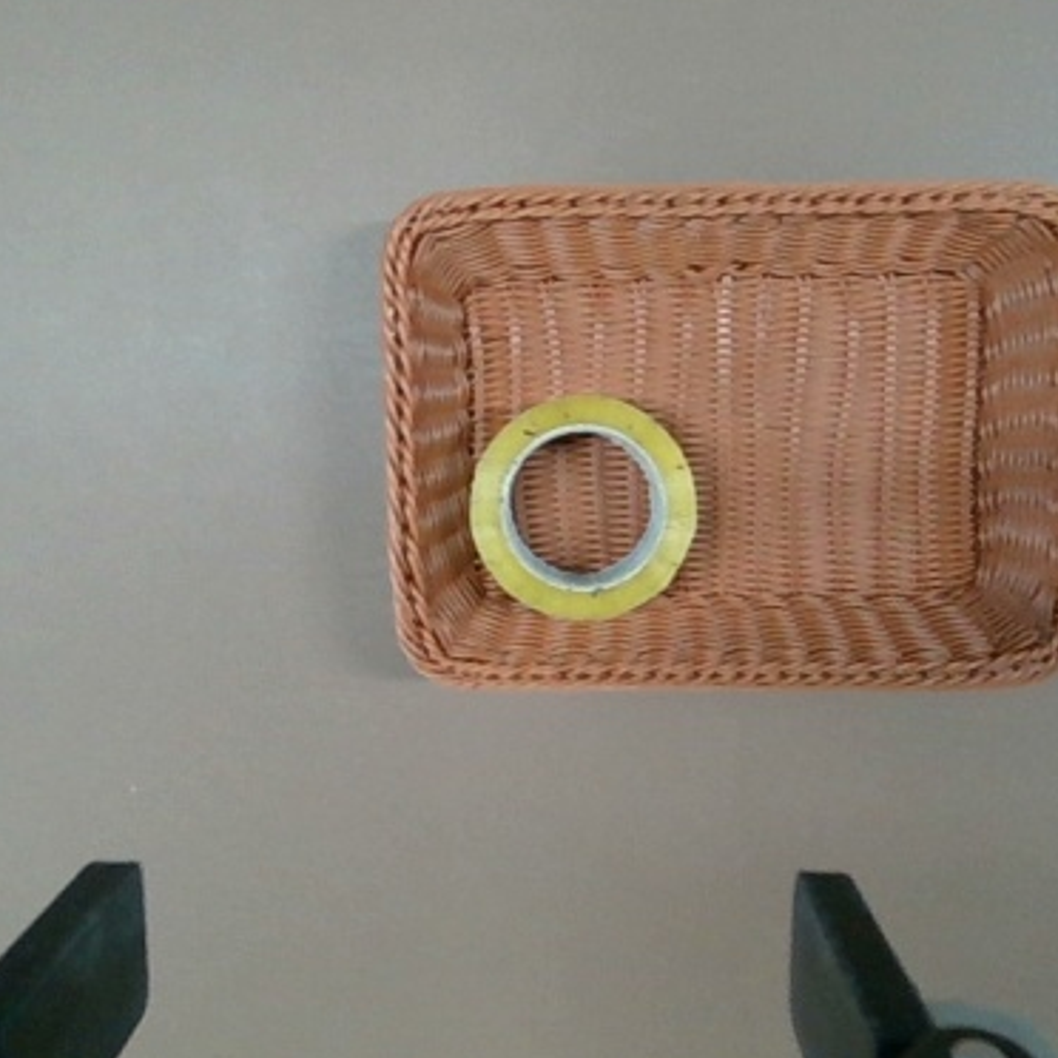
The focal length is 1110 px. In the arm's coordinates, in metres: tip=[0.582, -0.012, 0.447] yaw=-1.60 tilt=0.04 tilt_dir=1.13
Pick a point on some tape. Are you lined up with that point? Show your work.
Tape: at (584, 595)
Where the gripper would land: (550, 578)
Gap right in the image: about 0.017 m
Gap up in the image: about -0.009 m
Image right, in the arm's axes = (cos(yaw), sin(yaw)) = (cos(-1.60), sin(-1.60)) = (-0.029, -1.000)
Image up, in the arm's axes = (-sin(yaw), cos(yaw)) = (1.000, -0.029)
Move = gap right * image right + gap up * image up = 0.017 * (-0.029, -1.000) + (-0.009) * (1.000, -0.029) = (-0.009, -0.017) m
New position = tip + move = (0.582, -0.012) + (-0.009, -0.017) = (0.573, -0.029) m
Distance to move = sqrt((-0.009)^2 + (-0.017)^2) = 0.019 m
Lined up (within 0.02 m)? 0.019 < 0.02, so yes
